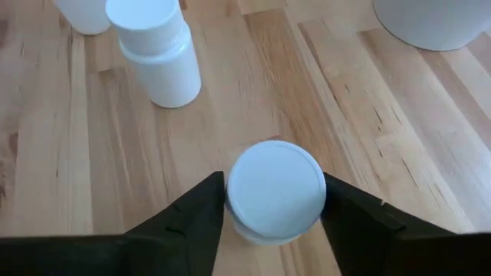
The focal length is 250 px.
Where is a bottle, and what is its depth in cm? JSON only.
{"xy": [147, 20], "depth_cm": 11.6}
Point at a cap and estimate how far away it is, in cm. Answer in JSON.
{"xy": [277, 183], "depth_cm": 8.6}
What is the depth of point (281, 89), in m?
0.186
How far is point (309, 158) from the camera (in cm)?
9.0
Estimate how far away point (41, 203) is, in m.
0.147
